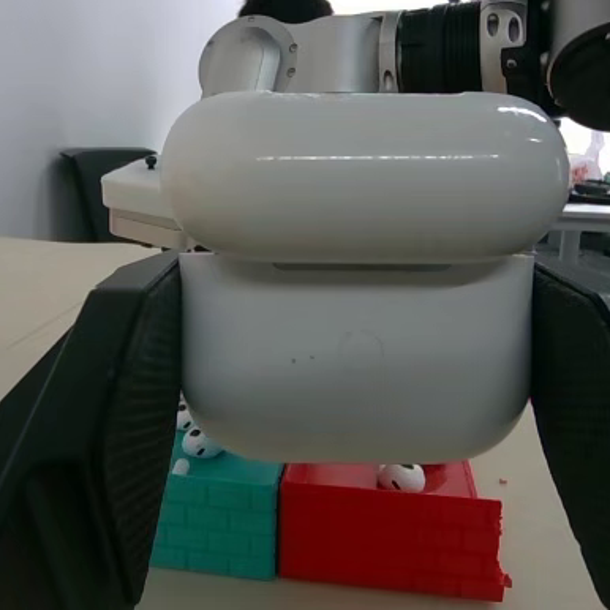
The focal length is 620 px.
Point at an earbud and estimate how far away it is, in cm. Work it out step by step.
Location: (399, 479)
Edge pixels: (378, 478), (424, 478)
Span in pixels = 424 − 378 = 46 px
Physical span ≈ 1.7 cm
Distance from the camera = focal length × physical span / span in pixels = 620 × 1.7 / 46 = 22.9 cm
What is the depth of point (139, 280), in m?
0.08
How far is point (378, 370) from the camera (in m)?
0.08
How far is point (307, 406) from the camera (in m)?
0.09
